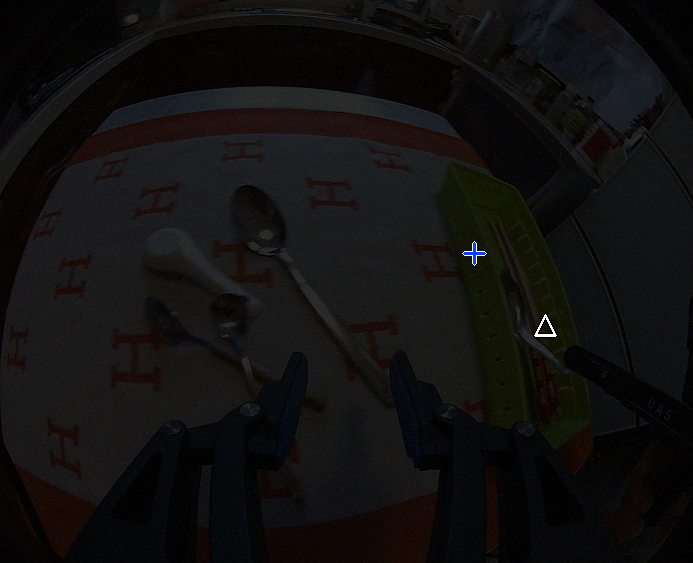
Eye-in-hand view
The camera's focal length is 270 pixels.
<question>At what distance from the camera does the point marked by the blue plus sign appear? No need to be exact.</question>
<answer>Maybe 22 cm.</answer>
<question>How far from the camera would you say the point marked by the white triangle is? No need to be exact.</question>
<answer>Maybe 23 cm.</answer>
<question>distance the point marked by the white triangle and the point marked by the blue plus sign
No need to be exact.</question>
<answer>Approximately 12 cm.</answer>
